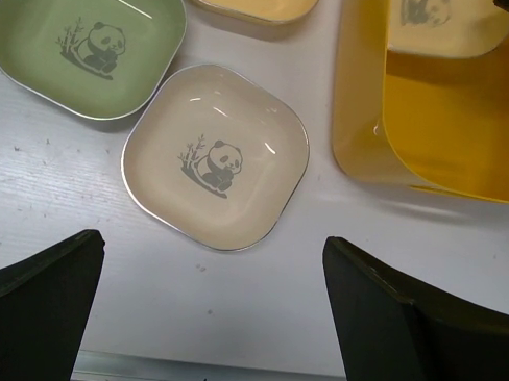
Q: Which side of the green plate at [87, 26] would you tap to send it toward the middle of the picture, right or left?
A: Left
Q: For a grab at the centre of this view, which way should the robot correct to get the green plate at [87, 26], right or left?
A: Left
